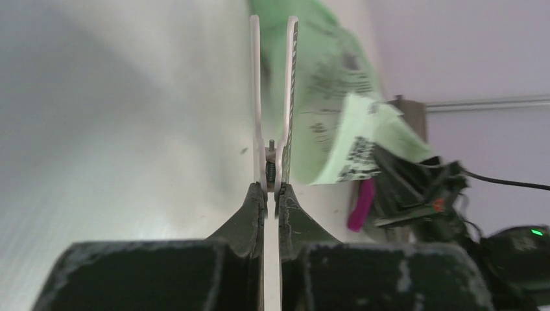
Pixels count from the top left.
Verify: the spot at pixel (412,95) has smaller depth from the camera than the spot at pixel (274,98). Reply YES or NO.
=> NO
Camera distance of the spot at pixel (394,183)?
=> 29.3 cm
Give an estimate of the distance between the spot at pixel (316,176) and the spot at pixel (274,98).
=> 8.4 cm
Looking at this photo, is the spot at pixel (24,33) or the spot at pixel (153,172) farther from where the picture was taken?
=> the spot at pixel (153,172)
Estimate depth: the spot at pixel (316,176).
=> 22.1 cm
